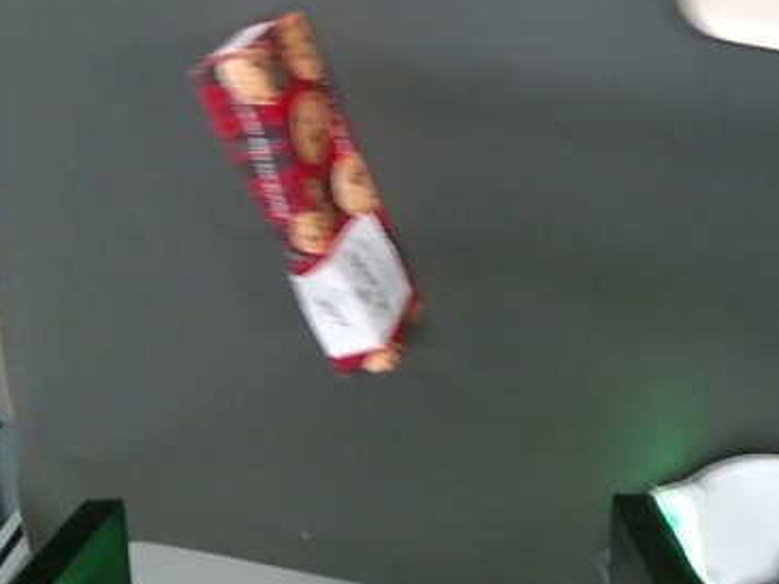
Please report the left/right offset of the box near [310, 192] from the gripper. I need it in inches. Return JSON. Positive means left. Answer: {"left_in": 2.3}
